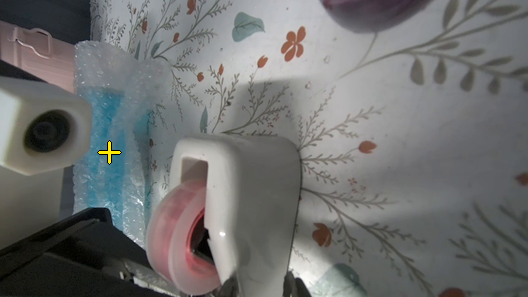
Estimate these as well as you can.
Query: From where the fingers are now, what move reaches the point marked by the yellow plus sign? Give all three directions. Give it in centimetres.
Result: left: 15.9, then up: 1.3, then forward: 12.9
